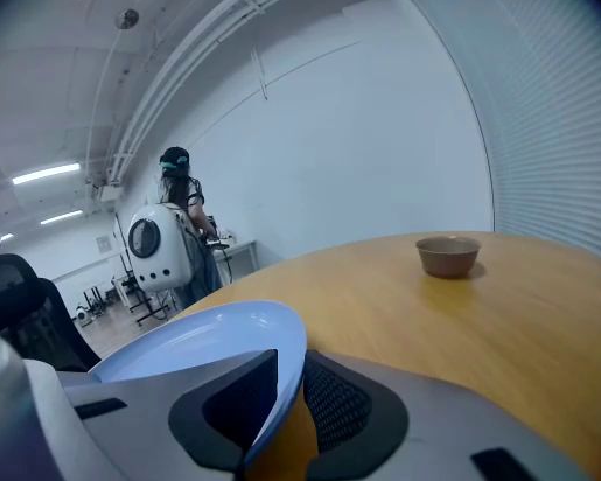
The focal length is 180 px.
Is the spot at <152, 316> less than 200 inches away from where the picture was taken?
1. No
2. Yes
2. Yes
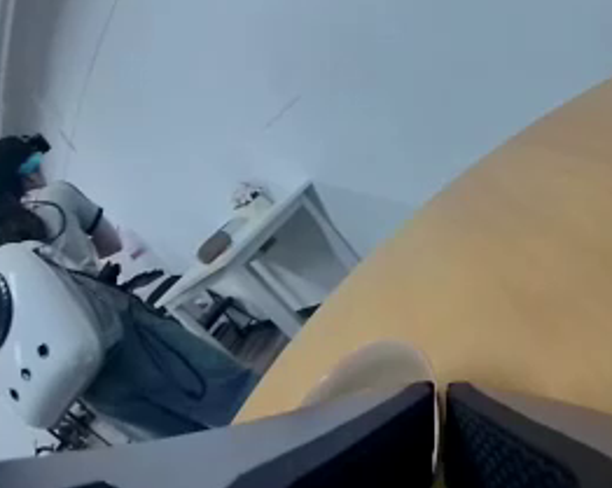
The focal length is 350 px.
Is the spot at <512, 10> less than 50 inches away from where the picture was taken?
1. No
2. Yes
2. Yes
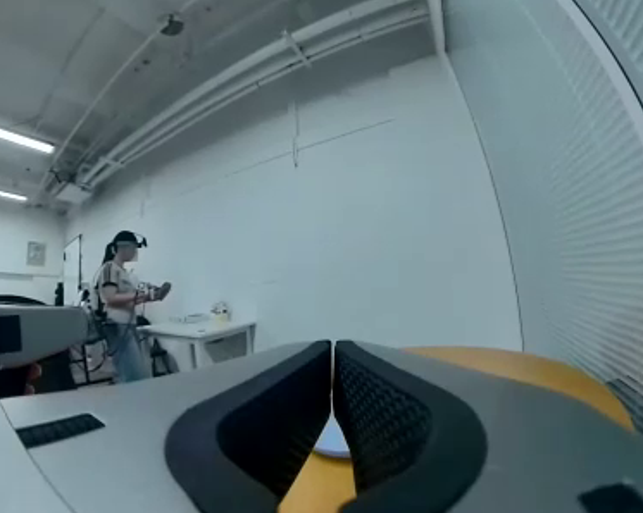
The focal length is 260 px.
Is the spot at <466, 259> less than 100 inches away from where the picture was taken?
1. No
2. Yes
2. Yes
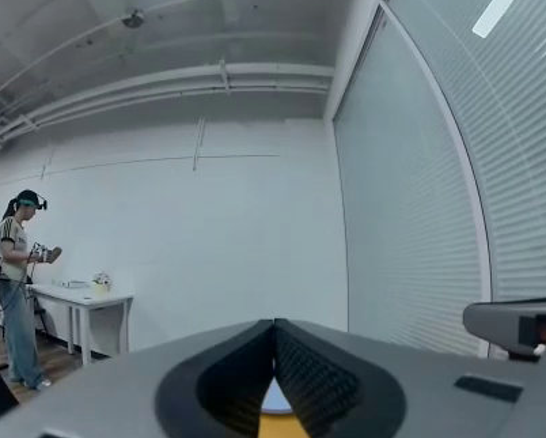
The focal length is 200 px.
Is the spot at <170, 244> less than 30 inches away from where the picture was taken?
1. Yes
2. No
2. No
